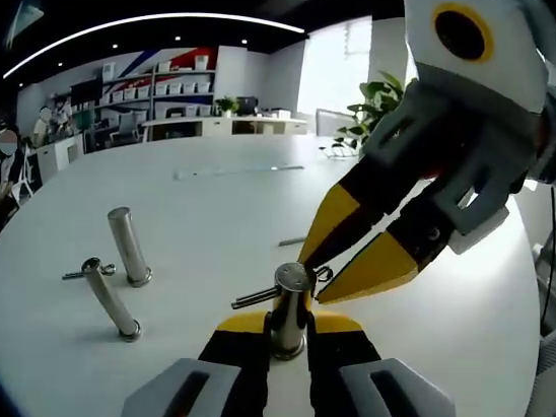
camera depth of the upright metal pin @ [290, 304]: 0.093 m
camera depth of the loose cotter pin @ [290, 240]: 0.228 m
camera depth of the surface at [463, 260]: 0.209 m
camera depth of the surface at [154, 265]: 0.173 m
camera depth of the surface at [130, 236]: 0.133 m
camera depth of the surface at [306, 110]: 3.895 m
